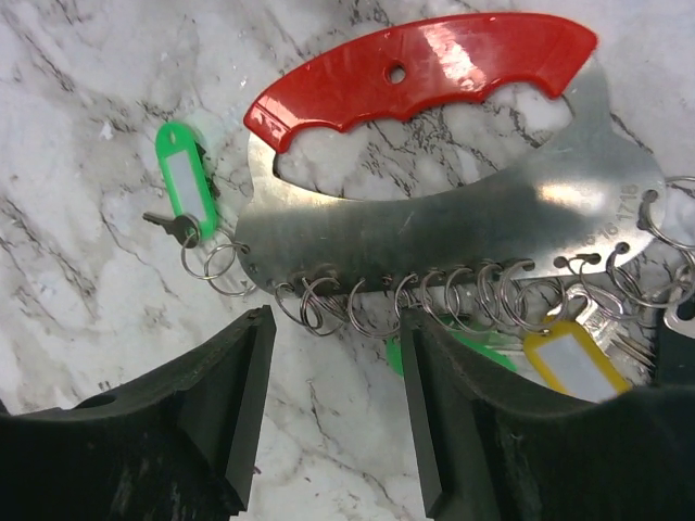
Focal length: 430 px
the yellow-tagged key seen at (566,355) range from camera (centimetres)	14.8
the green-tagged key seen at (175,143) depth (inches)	6.8
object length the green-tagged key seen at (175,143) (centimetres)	4.9
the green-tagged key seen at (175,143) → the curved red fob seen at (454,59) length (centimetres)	11.3
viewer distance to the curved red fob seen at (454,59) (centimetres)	13.4
